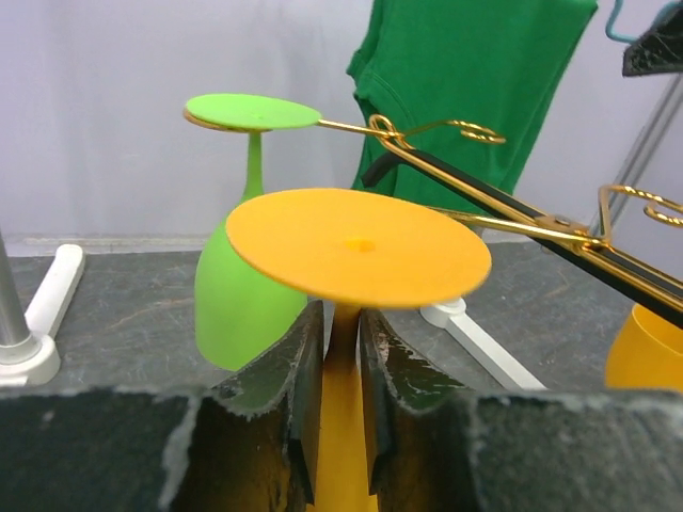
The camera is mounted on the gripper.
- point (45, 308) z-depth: 17.3 in
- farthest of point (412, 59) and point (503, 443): point (412, 59)
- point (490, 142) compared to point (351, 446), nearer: point (351, 446)
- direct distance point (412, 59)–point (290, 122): 8.0 in
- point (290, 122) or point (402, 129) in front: point (290, 122)
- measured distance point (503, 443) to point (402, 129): 15.2 in
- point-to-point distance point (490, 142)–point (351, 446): 12.1 in
